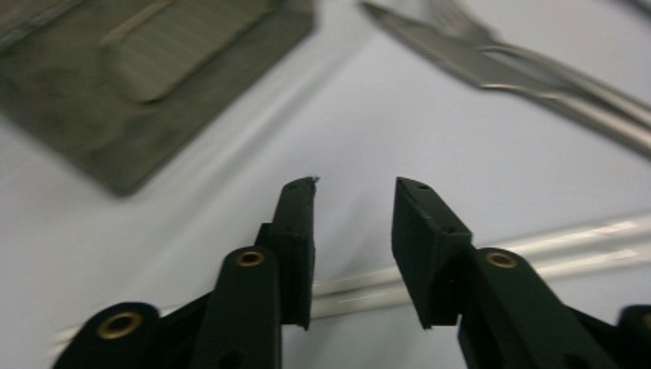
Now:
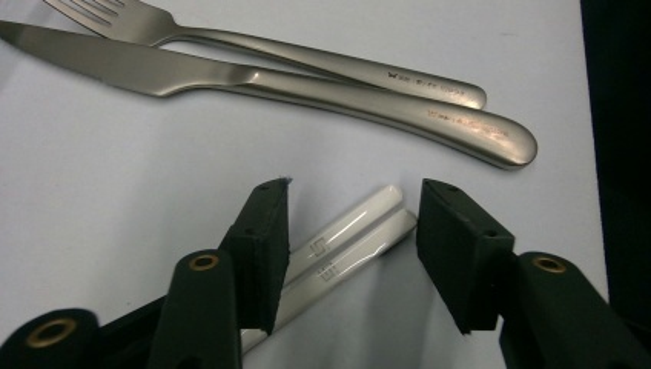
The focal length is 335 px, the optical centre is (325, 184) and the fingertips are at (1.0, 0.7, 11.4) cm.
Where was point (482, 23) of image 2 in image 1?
out of view
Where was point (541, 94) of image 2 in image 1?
out of view
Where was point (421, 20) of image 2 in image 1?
out of view
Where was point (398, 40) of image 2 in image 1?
out of view
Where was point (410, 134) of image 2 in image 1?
out of view
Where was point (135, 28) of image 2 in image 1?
[462, 33]
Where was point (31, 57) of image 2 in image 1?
[386, 31]
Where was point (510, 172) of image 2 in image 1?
out of view
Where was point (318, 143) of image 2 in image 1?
[592, 160]
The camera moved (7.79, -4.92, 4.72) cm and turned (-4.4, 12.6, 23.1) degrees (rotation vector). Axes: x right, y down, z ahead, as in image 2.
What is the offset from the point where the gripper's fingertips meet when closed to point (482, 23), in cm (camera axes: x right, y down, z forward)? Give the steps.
In image 1: out of view, so can't triangulate
Depth by eye ~ 14.4 cm
Right of the camera = (x - centre x) * depth / focal length = (482 - 325) * 14.4 / 335 = 6.7 cm
Down from the camera = (y - centre y) * depth / focal length = (23 - 184) * 14.4 / 335 = -6.9 cm
From the fingertips = (right, down, depth) - fingertips = (6.7, -6.9, 14.4) - (1.0, 0.7, 11.4) = (5.7, -7.6, 3.0) cm
Between the fingers? no
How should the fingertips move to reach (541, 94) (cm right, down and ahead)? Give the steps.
In image 1: out of view, so can't triangulate
Depth by eye ~ 13.0 cm
Right of the camera = (x - centre x) * depth / focal length = (541 - 325) * 13.0 / 335 = 8.4 cm
Down from the camera = (y - centre y) * depth / focal length = (94 - 184) * 13.0 / 335 = -3.5 cm
From the fingertips = (right, down, depth) - fingertips = (8.4, -3.5, 13.0) - (1.0, 0.7, 11.4) = (7.4, -4.2, 1.6) cm
Between the fingers? no
